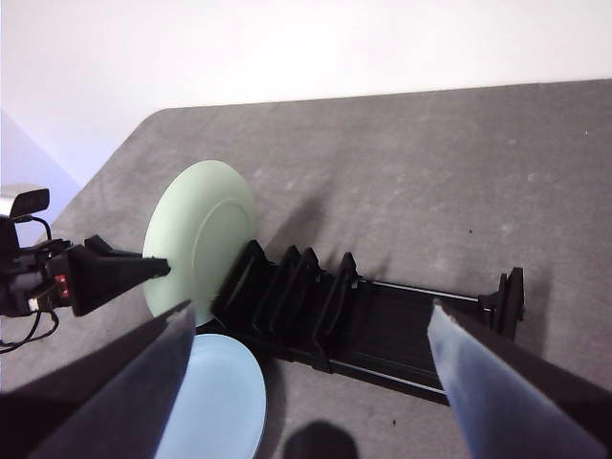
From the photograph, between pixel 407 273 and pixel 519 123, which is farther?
pixel 519 123

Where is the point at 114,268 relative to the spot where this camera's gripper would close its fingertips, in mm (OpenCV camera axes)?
(-175, 9, 246)

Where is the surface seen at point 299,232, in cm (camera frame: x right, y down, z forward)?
(-2.0, 0.7, 62.5)

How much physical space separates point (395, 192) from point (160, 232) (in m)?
0.331

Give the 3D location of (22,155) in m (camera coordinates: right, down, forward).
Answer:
(-0.902, -0.226, 1.340)

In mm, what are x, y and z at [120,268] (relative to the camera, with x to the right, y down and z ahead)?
(-170, 36, 383)

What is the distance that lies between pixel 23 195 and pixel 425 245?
0.428 metres

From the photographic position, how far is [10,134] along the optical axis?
131.9cm

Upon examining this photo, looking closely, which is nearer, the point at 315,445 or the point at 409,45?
the point at 315,445

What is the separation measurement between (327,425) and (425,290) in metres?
0.174

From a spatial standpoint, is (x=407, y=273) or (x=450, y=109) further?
(x=450, y=109)

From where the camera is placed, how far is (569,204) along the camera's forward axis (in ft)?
1.655

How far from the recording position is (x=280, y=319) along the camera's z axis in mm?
477

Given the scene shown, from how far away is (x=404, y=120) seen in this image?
70.4cm

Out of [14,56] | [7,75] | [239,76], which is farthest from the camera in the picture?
[7,75]

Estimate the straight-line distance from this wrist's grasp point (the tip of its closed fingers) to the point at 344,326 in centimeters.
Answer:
36.5

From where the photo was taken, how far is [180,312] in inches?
4.56

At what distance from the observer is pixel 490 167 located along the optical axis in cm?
57.9

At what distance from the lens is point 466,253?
51.0cm

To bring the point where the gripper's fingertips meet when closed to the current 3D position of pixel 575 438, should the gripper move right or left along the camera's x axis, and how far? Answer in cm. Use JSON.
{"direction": "right", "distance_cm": 4.4}

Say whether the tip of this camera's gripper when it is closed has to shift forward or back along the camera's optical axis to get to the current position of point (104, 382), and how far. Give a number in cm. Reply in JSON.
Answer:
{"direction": "back", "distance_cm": 5.2}

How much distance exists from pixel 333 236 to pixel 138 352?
50.9cm

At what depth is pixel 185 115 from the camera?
3.222 feet

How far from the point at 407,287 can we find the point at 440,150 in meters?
0.246

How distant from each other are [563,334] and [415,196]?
9.81 inches

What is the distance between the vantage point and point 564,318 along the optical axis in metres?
0.427

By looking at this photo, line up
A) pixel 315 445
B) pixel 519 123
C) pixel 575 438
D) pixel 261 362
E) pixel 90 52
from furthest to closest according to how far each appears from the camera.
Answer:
pixel 90 52 → pixel 519 123 → pixel 261 362 → pixel 315 445 → pixel 575 438
